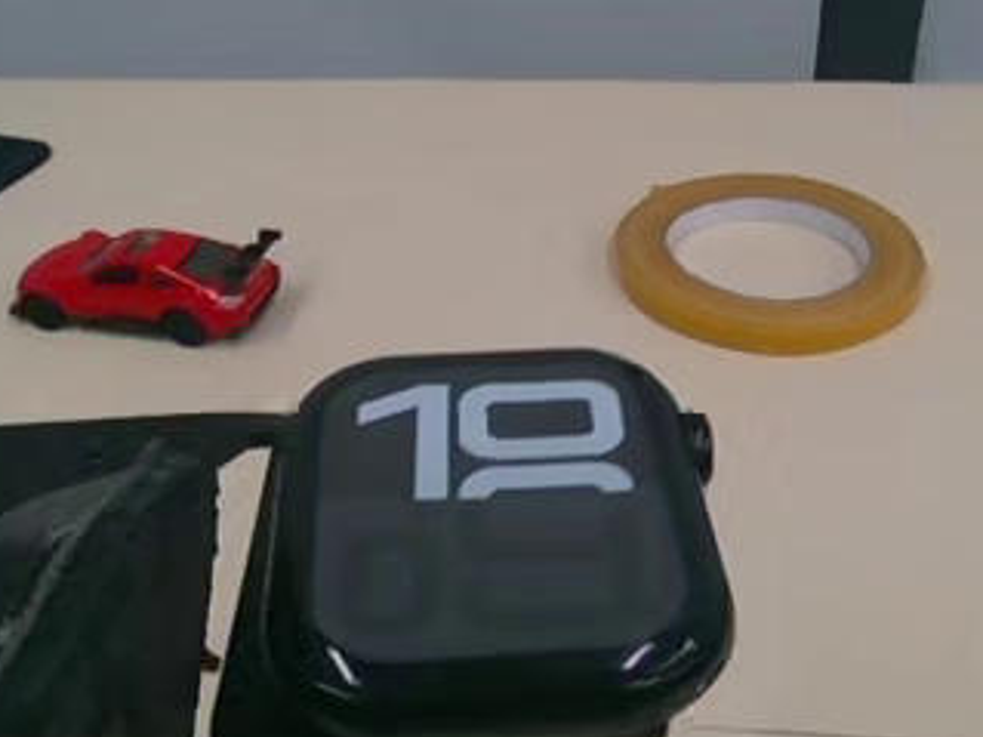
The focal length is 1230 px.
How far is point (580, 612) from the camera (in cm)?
9.8
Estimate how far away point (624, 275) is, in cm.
46.6
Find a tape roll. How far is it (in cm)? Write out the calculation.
Pixel: (765, 325)
Edges: (614, 263), (922, 263)
Span in pixels = 922 - 614 = 308 px
Real span ~ 11.4 cm
Depth = focal length * real span / span in pixels = 1230 * 11.4 / 308 = 45.5 cm
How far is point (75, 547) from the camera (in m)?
0.075
